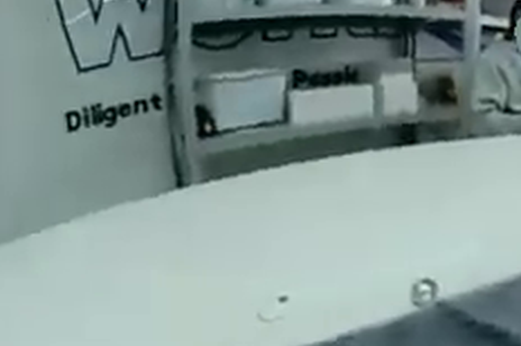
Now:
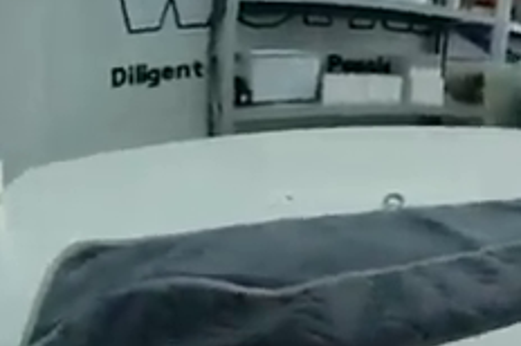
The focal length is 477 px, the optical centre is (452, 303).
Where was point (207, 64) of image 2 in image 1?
[165, 95]
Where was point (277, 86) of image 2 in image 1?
[241, 111]
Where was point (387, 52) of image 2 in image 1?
[353, 60]
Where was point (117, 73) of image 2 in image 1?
[71, 116]
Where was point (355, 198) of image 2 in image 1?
[370, 291]
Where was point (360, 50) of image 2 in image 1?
[325, 61]
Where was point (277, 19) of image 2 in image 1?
[234, 38]
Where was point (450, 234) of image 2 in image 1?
out of view
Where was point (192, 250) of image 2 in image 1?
out of view
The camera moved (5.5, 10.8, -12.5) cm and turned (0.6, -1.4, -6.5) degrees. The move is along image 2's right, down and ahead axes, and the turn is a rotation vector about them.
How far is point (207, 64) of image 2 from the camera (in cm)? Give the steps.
In image 1: (165, 95)
Lens distortion: too large to triangulate
Depth ≈ 211.9 cm
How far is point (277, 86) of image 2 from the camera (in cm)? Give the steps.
In image 1: (241, 111)
Lens distortion: too large to triangulate
Depth ≈ 210.5 cm
